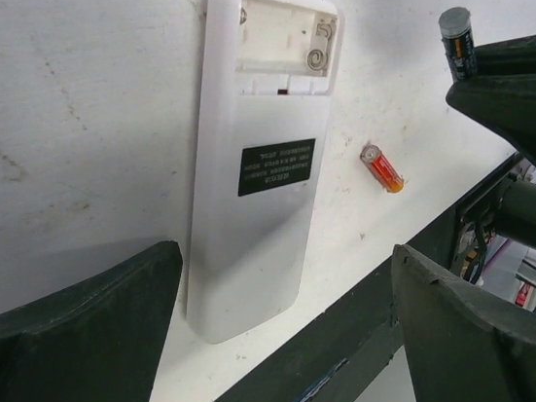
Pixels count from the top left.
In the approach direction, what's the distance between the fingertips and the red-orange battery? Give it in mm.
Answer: 81 millimetres
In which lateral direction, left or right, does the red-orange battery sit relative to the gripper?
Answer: right
